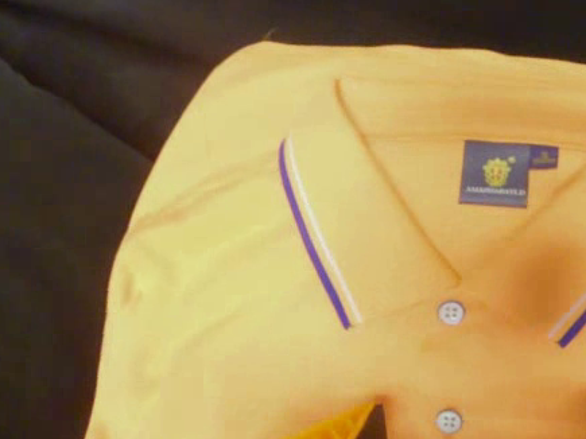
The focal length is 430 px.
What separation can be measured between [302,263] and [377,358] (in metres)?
0.055

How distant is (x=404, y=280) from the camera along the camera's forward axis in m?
0.156

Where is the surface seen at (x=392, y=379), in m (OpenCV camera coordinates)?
(0.033, 0.068, 0.149)

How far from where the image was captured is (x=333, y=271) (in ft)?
0.548

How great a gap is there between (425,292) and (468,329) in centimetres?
2.2

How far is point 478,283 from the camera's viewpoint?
14.3 centimetres

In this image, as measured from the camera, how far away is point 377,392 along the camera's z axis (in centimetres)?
15.0

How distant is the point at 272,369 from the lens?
0.173 meters

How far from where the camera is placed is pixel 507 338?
0.133 m

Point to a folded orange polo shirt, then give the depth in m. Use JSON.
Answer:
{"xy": [484, 345], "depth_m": 0.137}

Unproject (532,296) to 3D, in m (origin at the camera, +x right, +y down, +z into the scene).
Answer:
(0.081, 0.031, 0.131)

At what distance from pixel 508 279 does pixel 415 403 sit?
64mm

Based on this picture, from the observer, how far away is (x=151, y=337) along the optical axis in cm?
21.1

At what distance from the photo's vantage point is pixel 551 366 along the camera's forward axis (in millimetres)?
123
